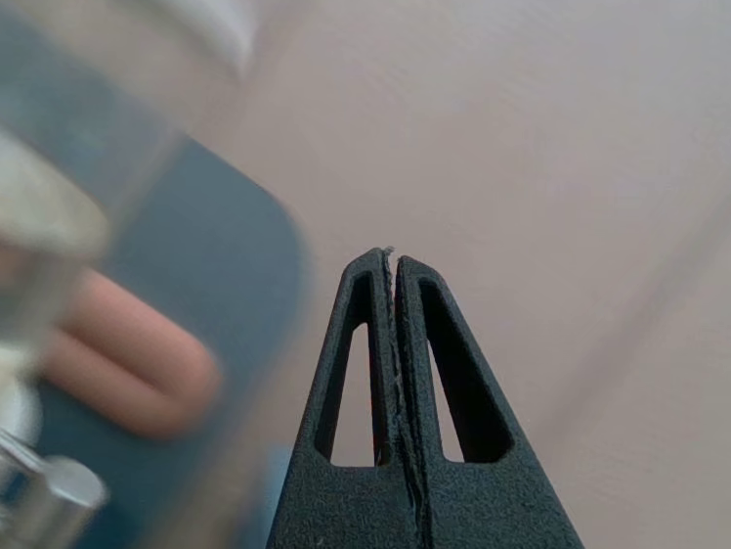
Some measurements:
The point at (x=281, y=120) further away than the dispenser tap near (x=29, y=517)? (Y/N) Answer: Y
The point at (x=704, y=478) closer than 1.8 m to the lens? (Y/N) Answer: Y
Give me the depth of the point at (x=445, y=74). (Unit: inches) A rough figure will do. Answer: 40 in from the camera.
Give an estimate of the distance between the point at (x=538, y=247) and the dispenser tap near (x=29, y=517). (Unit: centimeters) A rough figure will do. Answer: It's about 90 cm.
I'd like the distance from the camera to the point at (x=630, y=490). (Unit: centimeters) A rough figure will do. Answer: It's roughly 104 cm from the lens.
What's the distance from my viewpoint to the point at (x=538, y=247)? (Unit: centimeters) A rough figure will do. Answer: About 103 cm from the camera.
